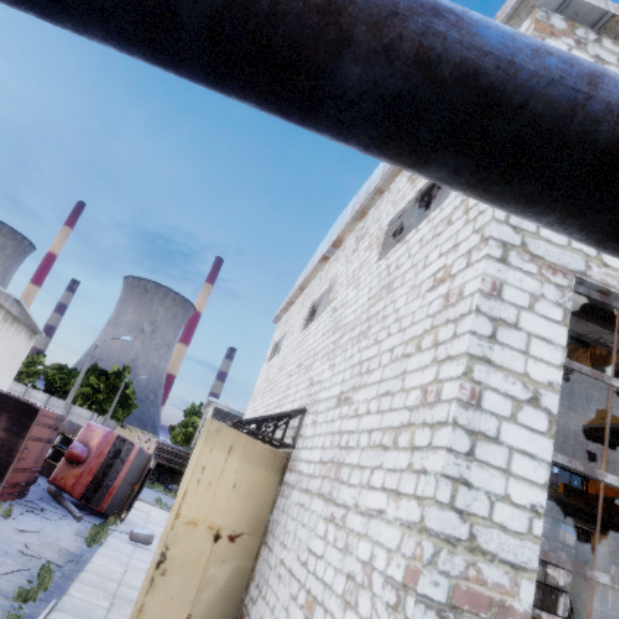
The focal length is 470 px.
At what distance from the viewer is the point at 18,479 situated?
14746mm

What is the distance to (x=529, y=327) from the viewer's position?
18.2 feet

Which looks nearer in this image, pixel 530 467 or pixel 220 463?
pixel 530 467

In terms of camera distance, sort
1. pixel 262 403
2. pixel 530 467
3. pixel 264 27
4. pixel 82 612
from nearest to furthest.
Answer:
pixel 264 27, pixel 530 467, pixel 82 612, pixel 262 403

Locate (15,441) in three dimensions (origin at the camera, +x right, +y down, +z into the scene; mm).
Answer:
(-11425, 5111, 16965)

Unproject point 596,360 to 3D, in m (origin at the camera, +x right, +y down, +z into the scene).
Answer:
(9.22, 1.65, 16.76)

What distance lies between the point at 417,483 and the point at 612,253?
145 inches

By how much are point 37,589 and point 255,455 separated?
4.97m

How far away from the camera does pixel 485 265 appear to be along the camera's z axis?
5.63m

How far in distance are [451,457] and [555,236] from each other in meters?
3.02

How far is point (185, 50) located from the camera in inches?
63.7

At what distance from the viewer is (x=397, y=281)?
27.5 ft

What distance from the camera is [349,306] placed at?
36.1 feet

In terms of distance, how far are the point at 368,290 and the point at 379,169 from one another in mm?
4036

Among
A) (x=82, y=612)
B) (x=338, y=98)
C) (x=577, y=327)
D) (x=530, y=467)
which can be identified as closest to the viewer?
(x=338, y=98)

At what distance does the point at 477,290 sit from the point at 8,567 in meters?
10.9

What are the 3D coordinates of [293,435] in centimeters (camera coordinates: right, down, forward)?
(-45, 299, 1128)

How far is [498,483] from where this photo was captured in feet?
16.2

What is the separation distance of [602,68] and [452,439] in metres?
3.84

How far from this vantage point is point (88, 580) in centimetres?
1090

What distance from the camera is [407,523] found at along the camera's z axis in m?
5.01

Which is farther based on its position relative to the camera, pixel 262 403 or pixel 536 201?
pixel 262 403

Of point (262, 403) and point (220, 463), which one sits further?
point (262, 403)
